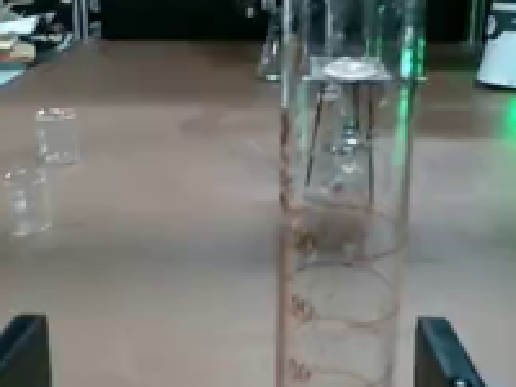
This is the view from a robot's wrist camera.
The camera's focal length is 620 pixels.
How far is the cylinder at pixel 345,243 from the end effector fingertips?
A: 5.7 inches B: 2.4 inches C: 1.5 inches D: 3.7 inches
C: 1.5 inches
